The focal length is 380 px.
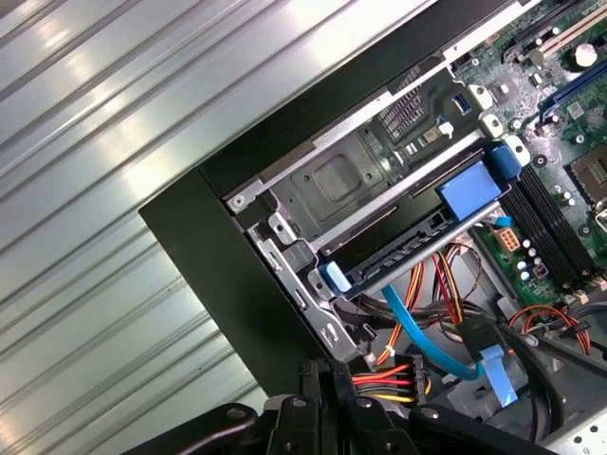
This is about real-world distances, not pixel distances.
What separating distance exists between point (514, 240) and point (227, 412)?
0.310 metres

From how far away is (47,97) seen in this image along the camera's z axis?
350mm

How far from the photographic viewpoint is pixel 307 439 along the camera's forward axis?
0.086 meters

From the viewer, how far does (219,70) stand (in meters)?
0.351

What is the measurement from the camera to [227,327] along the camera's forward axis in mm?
181

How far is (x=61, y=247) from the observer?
35.5cm

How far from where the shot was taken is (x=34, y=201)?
354mm

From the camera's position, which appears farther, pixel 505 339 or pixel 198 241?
pixel 505 339

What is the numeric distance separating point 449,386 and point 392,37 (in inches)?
10.35

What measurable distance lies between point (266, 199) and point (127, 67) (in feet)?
0.868

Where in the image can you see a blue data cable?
[417,336]

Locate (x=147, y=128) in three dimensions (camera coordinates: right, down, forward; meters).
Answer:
(-0.148, -0.099, 0.353)

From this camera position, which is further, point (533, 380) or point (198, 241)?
point (533, 380)

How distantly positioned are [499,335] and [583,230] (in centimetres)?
25.9

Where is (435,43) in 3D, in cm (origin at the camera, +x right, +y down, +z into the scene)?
(6.3, -9.0, 17.7)

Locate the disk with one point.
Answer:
(408,248)

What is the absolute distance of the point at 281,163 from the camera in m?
0.182

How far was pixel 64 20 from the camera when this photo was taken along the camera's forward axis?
34.7 centimetres

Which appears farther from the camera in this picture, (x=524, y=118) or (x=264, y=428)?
(x=524, y=118)
